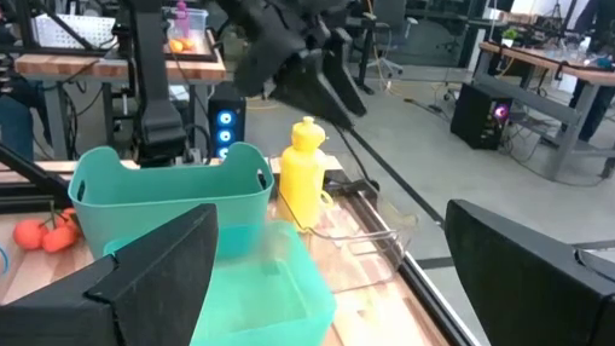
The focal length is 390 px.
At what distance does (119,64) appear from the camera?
1503 mm

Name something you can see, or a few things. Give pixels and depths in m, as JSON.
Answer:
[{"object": "yellow bottle", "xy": [305, 188], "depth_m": 0.626}]

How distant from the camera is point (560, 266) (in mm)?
69

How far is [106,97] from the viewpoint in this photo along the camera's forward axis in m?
2.418

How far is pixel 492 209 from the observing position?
2631 mm

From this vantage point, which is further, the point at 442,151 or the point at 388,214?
the point at 442,151

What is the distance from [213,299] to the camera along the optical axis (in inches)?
20.82

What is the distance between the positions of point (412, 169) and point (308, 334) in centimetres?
272.3

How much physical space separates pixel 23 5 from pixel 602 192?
12.598 feet

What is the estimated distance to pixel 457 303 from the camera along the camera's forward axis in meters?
1.791

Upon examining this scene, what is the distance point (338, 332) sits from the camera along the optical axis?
0.506 m

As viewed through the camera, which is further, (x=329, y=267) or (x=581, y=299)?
(x=329, y=267)

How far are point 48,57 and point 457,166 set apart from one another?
111.61 inches

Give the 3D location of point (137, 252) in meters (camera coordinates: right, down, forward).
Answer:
(-0.032, 0.015, 0.074)

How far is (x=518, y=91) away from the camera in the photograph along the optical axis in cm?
336.2

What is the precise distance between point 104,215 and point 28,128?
151.9 centimetres

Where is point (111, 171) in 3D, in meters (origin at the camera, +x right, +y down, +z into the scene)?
(-0.314, -0.003, 0.623)

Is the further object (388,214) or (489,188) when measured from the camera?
(489,188)
